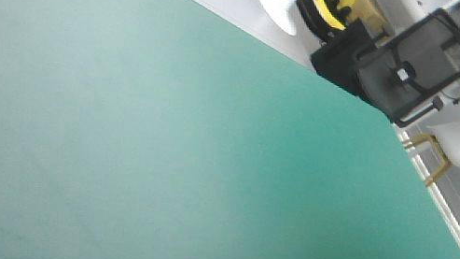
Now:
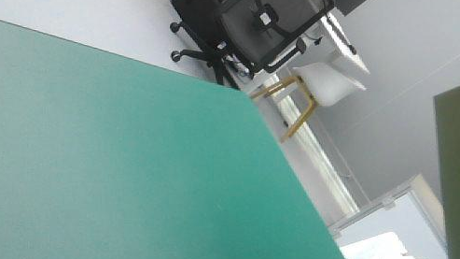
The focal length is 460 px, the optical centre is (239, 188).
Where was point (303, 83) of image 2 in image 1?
[436, 142]
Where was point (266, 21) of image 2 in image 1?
[403, 77]
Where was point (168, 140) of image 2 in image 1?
[318, 122]
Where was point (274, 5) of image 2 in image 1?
[414, 63]
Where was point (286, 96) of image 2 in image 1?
[416, 155]
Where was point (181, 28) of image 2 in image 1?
hidden
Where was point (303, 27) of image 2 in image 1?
[442, 84]
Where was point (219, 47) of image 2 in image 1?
hidden
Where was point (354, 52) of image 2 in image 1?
out of view
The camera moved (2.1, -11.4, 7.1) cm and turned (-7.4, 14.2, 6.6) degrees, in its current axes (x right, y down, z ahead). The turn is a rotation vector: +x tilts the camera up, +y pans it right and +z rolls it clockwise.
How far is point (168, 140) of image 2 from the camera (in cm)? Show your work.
Match in image 1: (318, 122)
Lens distortion: small
Without the rotation = (318, 122) rotated by (7.4, -14.2, -6.6) degrees = (192, 58)
Parallax in y = 58 - 140 = -82 px
Pixels from centre = 58 - 188 = -130 px
Depth = (focal length * move down - pixels from centre * move ahead) / parallax = (460 * (-11.4) - (-130) * 7.1) / (-82) = (-5244 - (-923)) / (-82) = -4321 / (-82) = 52.7 cm
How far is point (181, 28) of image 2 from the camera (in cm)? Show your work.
Match in image 1: hidden, so can't triangulate
Estimated depth: about 323.0 cm
